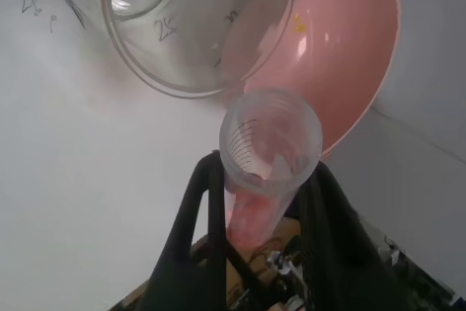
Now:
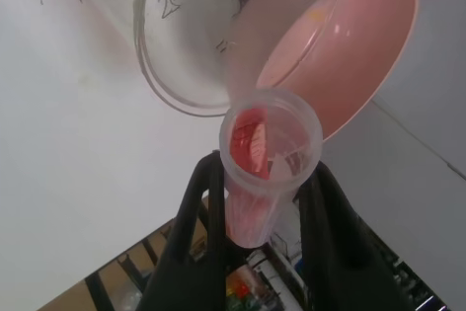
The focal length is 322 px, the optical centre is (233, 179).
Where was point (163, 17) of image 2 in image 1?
[160, 39]
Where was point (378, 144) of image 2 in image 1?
[397, 158]
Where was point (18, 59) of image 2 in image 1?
[30, 81]
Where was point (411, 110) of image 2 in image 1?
[422, 116]
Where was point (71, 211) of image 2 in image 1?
[87, 234]
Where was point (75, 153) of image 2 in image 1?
[87, 172]
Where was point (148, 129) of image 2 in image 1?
[155, 148]
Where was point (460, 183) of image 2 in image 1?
out of view
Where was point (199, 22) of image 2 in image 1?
[193, 41]
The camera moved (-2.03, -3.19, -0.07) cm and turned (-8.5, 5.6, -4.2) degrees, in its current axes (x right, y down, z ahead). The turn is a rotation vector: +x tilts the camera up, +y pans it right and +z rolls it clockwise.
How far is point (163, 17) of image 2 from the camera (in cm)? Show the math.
Same point in image 1: (160, 39)
Lens distortion: small
Without the rotation = (160, 39) rotated by (8.5, -5.6, 4.2) degrees = (132, -34)
Shift in y = -34 - 17 = -51 px
Pixels from centre = -34 - 179 = -213 px
Depth = (focal length * move down - pixels from centre * move ahead) / shift = (322 * (-3.19) - (-213) * (-0.07)) / (-51) = (-1027.18 - 14.91) / (-51) = -1042.09 / (-51) = 20.4 cm
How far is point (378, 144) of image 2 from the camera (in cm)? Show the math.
Same point in image 1: (397, 158)
Lens distortion: small
Without the rotation = (397, 158) rotated by (8.5, -5.6, 4.2) degrees = (364, 122)
Shift in y = 122 - 144 = -22 px
Pixels from centre = 122 - 179 = -57 px
Depth = (focal length * move down - pixels from centre * move ahead) / shift = (322 * (-3.19) - (-57) * (-0.07)) / (-22) = (-1027.18 - 3.99) / (-22) = -1031.17 / (-22) = 46.9 cm
